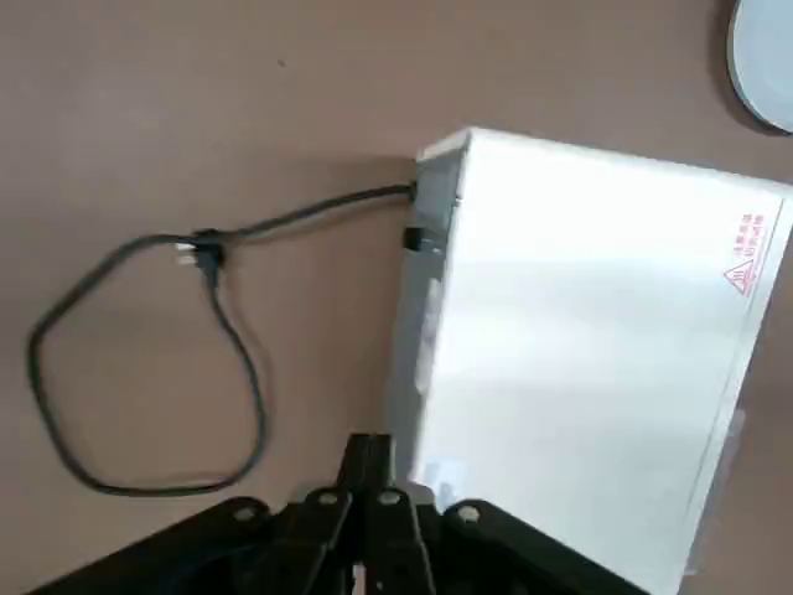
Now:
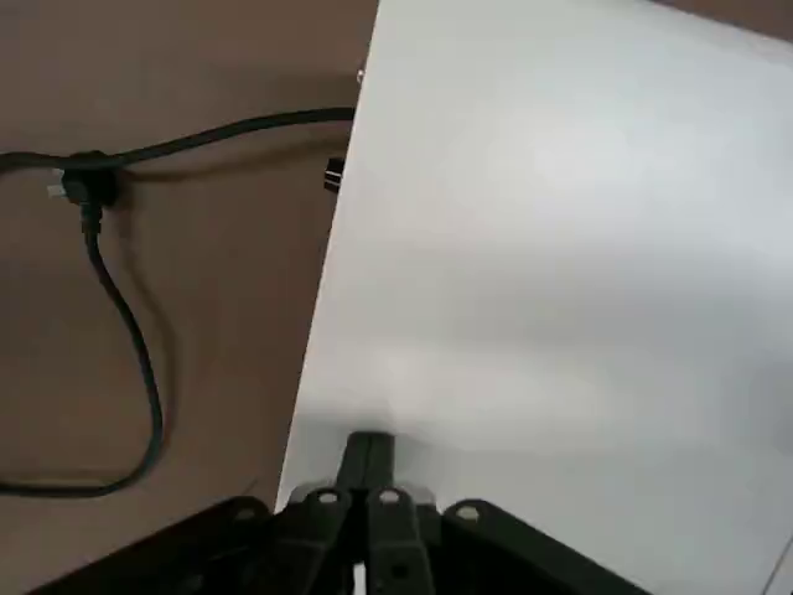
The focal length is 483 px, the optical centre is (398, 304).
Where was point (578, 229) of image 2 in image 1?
[578, 272]
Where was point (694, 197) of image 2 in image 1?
[637, 248]
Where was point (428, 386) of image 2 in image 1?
[505, 364]
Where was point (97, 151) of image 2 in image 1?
[212, 230]
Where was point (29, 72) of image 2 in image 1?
[160, 177]
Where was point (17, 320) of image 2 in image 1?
[150, 360]
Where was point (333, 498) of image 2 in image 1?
on the gripper
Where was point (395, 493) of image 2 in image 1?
on the gripper
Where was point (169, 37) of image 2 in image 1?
[260, 143]
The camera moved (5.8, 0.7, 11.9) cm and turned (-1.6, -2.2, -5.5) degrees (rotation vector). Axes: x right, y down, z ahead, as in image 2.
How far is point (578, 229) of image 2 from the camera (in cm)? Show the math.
Match in image 1: (578, 272)
Lens distortion: small
With the camera's turn undone = (578, 272) rotated by (1.6, 2.2, 5.5) degrees = (603, 276)
Parallax in y = 276 - 229 = 47 px
Pixels from centre = 276 - 304 = -28 px
Depth = (focal length · move down - pixels from centre · move ahead) / parallax = (483 · 0.7 - (-28) · 11.9) / 47 = (338.1 - (-333.2)) / 47 = 671.3 / 47 = 14.3 cm
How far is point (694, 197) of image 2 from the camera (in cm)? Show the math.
Match in image 1: (637, 248)
Lens distortion: small
With the camera's turn undone = (637, 248) rotated by (1.6, 2.2, 5.5) degrees = (666, 258)
Parallax in y = 258 - 197 = 61 px
Pixels from centre = 258 - 304 = -46 px
Depth = (focal length · move down - pixels from centre · move ahead) / parallax = (483 · 0.7 - (-46) · 11.9) / 61 = (338.1 - (-547.4)) / 61 = 885.5 / 61 = 14.5 cm
